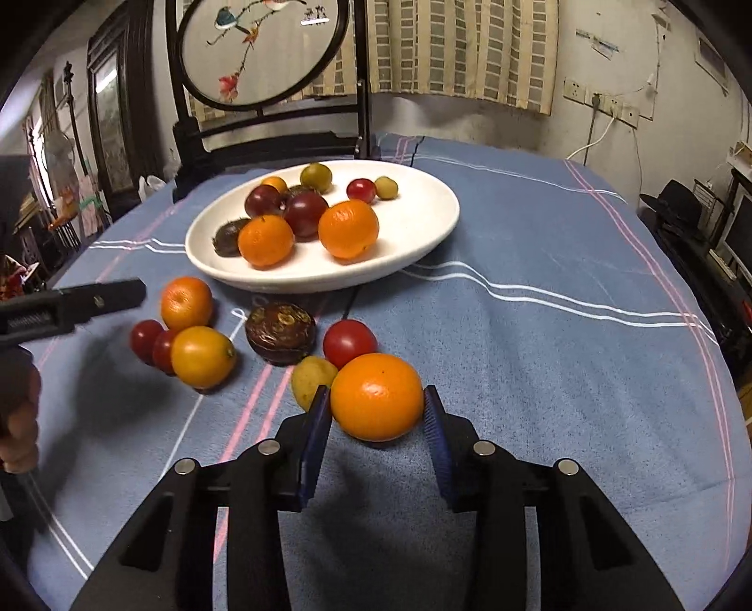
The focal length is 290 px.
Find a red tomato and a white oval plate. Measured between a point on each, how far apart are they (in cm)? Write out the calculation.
Red tomato: pixel (348, 341), depth ≈ 14.6 cm
White oval plate: pixel (423, 244), depth ≈ 18.2 cm
Gap across the image ≈ 7.5 cm
Depth gap = 18.2 - 14.6 = 3.6 cm
Distance = √(gap across the image² + depth gap²) = √(7.5² + 3.6²) = 8.3 cm
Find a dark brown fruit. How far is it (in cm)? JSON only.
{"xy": [281, 333], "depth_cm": 15.5}
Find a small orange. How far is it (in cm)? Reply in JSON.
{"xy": [377, 396], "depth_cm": 10.7}
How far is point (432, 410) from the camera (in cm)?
10.3
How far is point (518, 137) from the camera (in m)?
0.805
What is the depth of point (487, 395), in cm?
14.5
